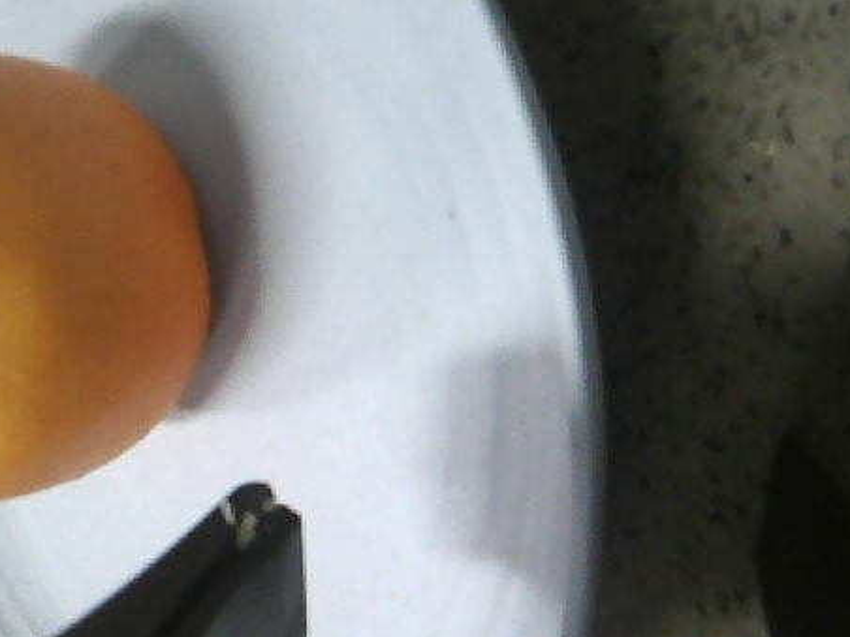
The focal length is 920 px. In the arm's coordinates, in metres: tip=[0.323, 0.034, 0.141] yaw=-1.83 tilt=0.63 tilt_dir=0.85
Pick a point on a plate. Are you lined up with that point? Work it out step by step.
Plate: pixel (292, 14)
Going straight down, the gripper lands at: (580, 515)
Error right in the picture ≈ -0.056 m
Error up in the picture ≈ 0.075 m
Picture right, in the arm's axes = (cos(yaw), sin(yaw)) = (cos(-1.83), sin(-1.83)) = (-0.256, -0.967)
Picture up, in the arm's axes = (-sin(yaw), cos(yaw)) = (0.967, -0.256)
Move = error right × picture right + error up × picture up = -0.056 × (-0.256, -0.967) + 0.075 × (0.967, -0.256) = (0.087, 0.035) m
Target = tip + move = (0.323, 0.034) + (0.087, 0.035) = (0.410, 0.069) m
Length of the move = √(0.087² + 0.035²) = 0.094 m
Lined up (within 0.02 m)? 0.094 ≥ 0.02, so no
